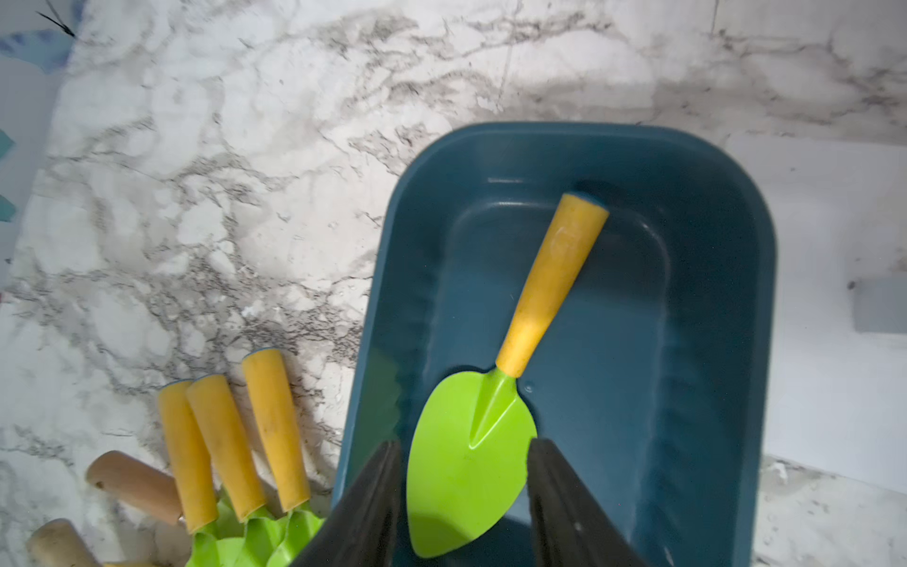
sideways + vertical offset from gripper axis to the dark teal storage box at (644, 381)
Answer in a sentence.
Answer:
Shift 10.5 centimeters right and 3.8 centimeters down.
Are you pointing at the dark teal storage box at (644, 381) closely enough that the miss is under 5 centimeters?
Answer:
No
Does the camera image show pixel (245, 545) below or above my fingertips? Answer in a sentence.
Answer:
In the camera image, pixel (245, 545) is below the fingertips.
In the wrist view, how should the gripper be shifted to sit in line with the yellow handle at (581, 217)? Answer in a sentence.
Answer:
You'd go 6.2 centimeters right and 4.3 centimeters up.
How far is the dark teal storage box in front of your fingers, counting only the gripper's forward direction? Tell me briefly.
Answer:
About 7.5 centimeters.
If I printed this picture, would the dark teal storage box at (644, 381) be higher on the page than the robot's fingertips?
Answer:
Yes.
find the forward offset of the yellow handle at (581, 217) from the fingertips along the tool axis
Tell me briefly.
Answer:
Estimated 9.5 centimeters.
